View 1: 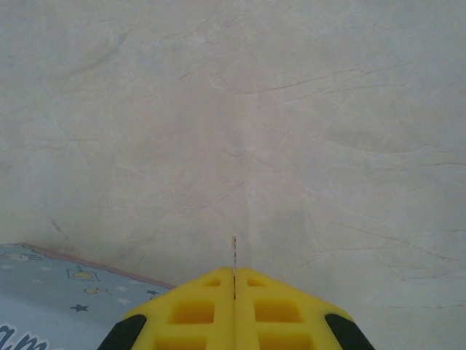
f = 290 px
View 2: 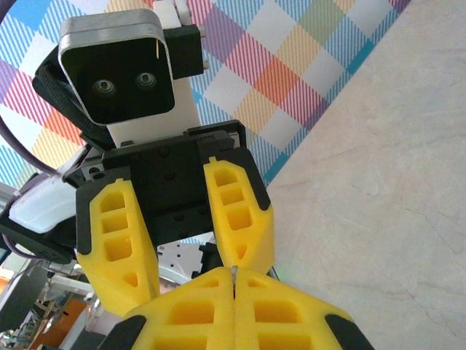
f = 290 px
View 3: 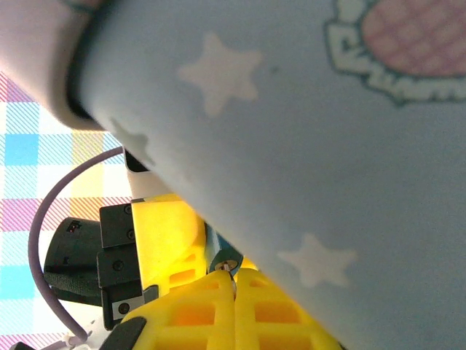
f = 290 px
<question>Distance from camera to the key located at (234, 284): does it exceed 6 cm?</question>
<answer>yep</answer>
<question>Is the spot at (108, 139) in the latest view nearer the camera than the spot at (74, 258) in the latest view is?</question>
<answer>nope</answer>
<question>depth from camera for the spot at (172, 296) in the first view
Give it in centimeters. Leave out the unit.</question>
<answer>7.3</answer>
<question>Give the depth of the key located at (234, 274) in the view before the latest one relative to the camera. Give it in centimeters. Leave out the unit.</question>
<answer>8.5</answer>
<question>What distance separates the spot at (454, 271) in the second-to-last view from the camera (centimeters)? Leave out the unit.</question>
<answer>30.5</answer>
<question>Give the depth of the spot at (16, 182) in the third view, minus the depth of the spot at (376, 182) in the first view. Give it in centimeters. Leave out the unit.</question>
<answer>57.2</answer>
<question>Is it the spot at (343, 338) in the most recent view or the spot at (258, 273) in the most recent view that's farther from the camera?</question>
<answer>spot at (258, 273) in the most recent view</answer>
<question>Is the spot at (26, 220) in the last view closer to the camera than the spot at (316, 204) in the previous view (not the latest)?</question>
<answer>nope</answer>
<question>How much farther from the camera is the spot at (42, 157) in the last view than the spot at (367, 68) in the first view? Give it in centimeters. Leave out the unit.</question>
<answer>58.3</answer>
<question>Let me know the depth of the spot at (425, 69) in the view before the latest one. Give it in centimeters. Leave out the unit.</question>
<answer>48.3</answer>
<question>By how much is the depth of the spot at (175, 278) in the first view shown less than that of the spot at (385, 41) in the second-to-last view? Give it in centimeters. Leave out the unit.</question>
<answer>45.6</answer>
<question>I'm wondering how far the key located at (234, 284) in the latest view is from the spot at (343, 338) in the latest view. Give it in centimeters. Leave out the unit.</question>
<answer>3.2</answer>
